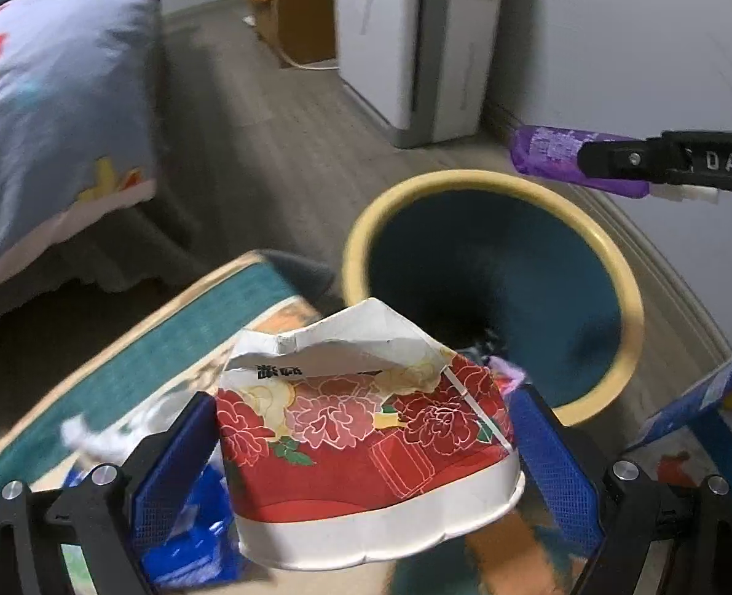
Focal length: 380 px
Which of the surface at 522,73 or the surface at 128,227 is the shorter distance from the camera?

The surface at 128,227.

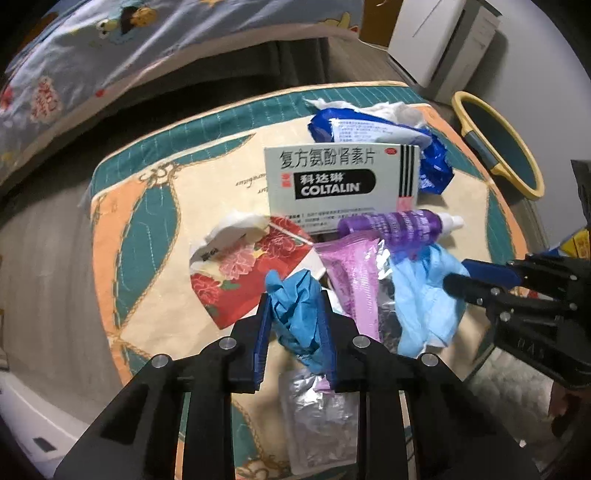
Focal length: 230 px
Which of the surface at 203,371 or the surface at 303,215 is the shorter distance from the camera?

The surface at 203,371.

